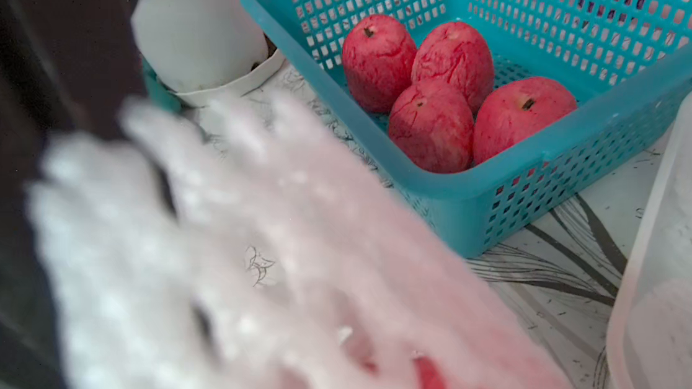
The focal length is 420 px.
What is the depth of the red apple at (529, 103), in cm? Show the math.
Real size: about 6.1 cm
Edges: (474, 134), (561, 86)
Size in pixels = sqrt((561 - 474)^2 + (134 - 86)^2) = 99 px
Depth = focal length * real size / size in pixels = 420 * 6.1 / 99 = 25.9 cm
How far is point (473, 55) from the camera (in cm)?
33.3
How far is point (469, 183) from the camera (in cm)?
18.7
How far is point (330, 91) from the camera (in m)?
0.255
